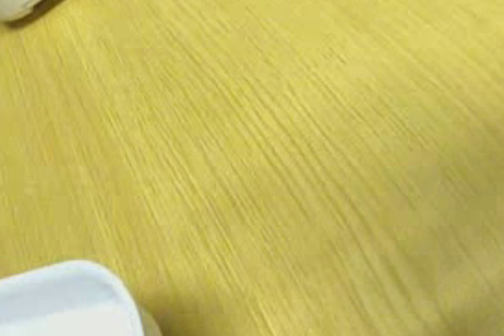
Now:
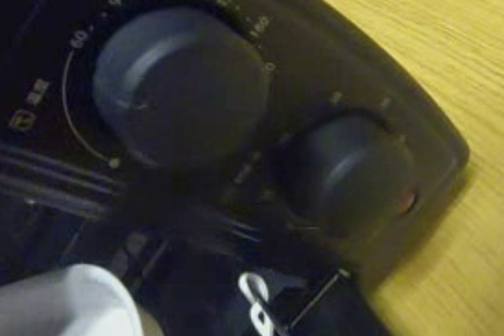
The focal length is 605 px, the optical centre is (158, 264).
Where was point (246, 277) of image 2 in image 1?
out of view
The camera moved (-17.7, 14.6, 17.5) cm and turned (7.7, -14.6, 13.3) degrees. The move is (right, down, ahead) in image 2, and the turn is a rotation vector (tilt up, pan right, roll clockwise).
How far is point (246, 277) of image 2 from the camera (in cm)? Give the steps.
Same point in image 1: out of view, so can't triangulate
Depth ≈ 20.4 cm
